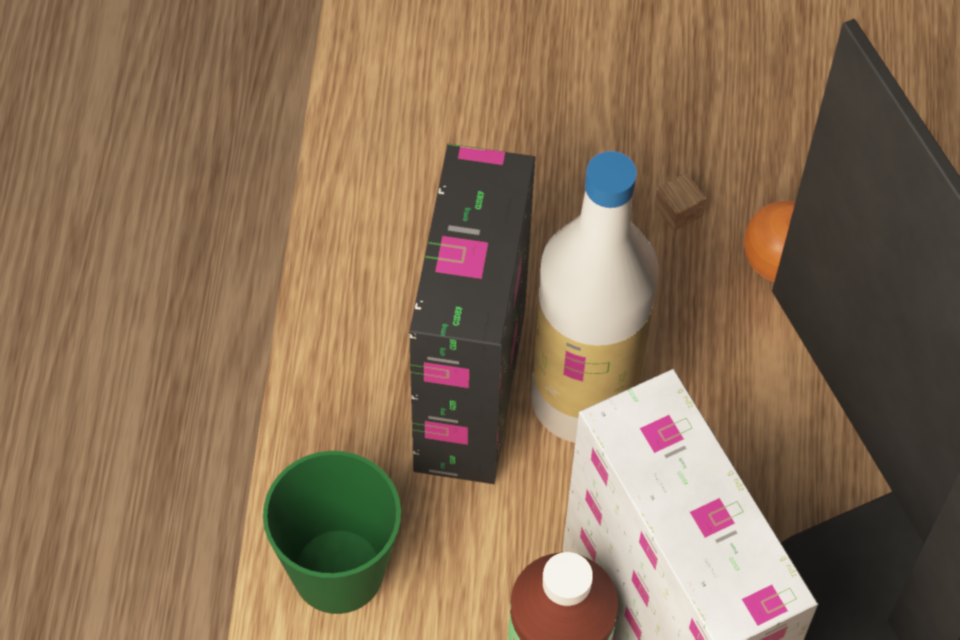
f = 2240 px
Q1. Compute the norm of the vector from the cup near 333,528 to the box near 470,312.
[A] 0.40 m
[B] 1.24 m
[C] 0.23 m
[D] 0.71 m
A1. C

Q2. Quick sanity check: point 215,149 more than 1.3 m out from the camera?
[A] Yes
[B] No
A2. A

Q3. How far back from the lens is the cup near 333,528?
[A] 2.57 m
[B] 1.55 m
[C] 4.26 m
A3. B

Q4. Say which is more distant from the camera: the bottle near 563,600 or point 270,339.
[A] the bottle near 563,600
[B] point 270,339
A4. B

